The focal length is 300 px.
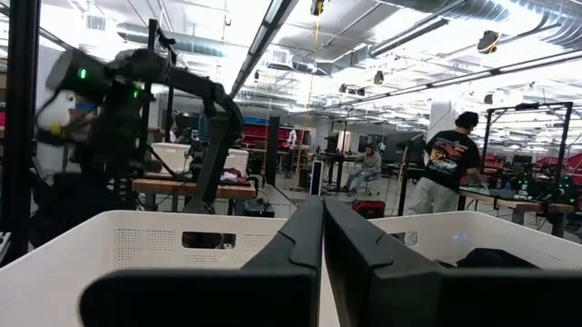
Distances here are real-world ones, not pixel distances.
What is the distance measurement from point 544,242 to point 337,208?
0.450m

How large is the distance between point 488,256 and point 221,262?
408mm

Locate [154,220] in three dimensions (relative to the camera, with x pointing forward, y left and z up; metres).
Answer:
(0.432, 0.201, -0.084)

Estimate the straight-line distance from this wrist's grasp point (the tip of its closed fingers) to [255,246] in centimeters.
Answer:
37.5

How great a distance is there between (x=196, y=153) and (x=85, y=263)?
1.682 metres

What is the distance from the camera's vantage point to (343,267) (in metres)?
0.077

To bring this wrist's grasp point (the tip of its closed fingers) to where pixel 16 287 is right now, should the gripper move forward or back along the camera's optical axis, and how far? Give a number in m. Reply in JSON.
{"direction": "forward", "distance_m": 0.142}

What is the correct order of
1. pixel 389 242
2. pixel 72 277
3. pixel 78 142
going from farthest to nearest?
pixel 78 142 → pixel 72 277 → pixel 389 242

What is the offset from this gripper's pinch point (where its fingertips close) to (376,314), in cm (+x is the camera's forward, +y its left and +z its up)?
(-5.2, -0.6, -1.1)

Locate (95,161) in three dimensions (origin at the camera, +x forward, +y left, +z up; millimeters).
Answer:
(474, 316, 3)

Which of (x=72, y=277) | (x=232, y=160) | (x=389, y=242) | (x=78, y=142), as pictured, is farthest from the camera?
(x=232, y=160)

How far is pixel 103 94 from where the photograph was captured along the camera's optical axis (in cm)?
46.7

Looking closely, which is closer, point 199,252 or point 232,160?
point 199,252

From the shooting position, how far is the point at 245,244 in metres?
0.458

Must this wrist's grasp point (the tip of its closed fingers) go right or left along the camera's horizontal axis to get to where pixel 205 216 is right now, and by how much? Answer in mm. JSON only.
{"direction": "left", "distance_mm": 138}

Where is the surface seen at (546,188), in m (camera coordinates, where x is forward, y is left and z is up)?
(2.884, -2.548, -0.252)

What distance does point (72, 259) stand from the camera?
33.4 cm

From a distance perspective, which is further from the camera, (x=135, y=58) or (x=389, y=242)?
(x=135, y=58)

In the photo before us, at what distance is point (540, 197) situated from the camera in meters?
2.872

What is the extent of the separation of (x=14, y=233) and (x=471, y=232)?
2.883 feet

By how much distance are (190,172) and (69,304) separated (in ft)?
5.624

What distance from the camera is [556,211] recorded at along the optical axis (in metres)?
2.763

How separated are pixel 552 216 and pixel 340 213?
382.4 cm

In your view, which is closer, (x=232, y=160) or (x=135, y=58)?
(x=135, y=58)

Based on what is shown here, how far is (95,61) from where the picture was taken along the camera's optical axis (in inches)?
17.76

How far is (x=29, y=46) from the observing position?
1.919 feet

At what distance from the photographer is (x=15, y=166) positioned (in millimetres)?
588
